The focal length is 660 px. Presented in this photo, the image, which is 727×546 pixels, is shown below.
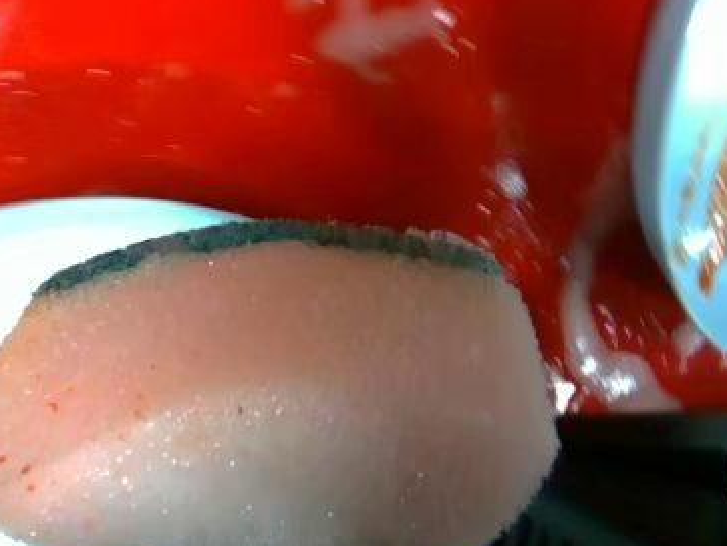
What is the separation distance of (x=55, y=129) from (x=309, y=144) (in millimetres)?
54

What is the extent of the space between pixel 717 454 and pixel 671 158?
7.5 cm

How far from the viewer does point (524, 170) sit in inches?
6.73

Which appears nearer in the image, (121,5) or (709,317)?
(121,5)

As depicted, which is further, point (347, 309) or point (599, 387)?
point (599, 387)

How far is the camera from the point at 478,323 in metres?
0.071

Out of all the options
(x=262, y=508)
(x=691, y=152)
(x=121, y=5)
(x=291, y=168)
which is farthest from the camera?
(x=691, y=152)

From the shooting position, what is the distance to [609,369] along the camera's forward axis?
20.7 cm

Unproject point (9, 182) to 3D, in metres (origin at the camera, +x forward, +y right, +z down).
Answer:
(0.128, -0.073, -0.019)

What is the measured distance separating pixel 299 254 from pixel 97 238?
86 mm

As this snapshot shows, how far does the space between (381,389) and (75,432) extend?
0.097 ft

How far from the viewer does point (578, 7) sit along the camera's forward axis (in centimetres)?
16.0

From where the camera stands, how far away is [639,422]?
0.500ft

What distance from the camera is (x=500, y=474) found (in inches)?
2.83

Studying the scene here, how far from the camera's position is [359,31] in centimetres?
14.3

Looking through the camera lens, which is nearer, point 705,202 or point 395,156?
point 395,156

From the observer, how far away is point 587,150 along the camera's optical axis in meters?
0.175

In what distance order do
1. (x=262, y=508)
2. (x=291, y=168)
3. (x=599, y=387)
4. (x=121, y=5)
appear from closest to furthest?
(x=262, y=508)
(x=121, y=5)
(x=291, y=168)
(x=599, y=387)

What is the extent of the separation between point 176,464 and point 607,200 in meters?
0.153

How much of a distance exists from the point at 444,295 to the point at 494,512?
0.080ft

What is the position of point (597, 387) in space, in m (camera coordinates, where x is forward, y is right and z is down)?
(0.207, 0.071, 0.035)

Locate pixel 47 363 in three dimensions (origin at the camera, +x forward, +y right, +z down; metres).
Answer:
(0.063, -0.032, 0.009)

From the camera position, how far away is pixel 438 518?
0.226ft
